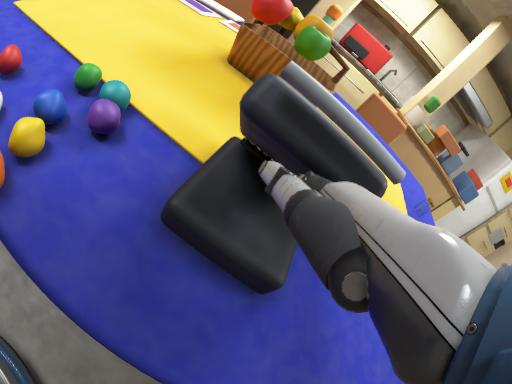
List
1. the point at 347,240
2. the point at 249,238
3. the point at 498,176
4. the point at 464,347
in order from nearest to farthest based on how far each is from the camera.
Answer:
the point at 464,347 → the point at 347,240 → the point at 249,238 → the point at 498,176

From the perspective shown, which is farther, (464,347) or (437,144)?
(437,144)

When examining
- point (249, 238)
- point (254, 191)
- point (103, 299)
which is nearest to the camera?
point (103, 299)

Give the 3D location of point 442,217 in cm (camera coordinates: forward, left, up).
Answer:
(293.5, -287.3, -39.3)

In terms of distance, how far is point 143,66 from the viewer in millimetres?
486

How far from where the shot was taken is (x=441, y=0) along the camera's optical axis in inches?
92.37

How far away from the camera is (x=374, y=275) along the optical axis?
0.080 m

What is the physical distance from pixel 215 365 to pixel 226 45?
1012 mm

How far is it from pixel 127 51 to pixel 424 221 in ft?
5.021

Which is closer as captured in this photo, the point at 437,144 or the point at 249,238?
the point at 249,238

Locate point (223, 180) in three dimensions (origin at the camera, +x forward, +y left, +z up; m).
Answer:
(0.358, 0.048, 0.017)

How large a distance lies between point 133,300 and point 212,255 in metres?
0.122

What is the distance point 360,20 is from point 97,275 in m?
4.723

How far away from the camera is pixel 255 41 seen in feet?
2.128

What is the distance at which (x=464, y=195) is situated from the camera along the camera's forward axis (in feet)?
7.833

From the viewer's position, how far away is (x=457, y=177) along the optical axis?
2.581 meters

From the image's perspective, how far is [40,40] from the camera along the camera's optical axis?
340 mm

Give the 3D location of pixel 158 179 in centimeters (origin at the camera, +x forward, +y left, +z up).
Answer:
(36.3, 15.5, 2.0)

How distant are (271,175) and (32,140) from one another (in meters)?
0.326

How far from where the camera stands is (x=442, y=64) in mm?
2625

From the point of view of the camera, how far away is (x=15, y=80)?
265 mm

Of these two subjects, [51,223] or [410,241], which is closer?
[410,241]

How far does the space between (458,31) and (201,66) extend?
13.780 ft
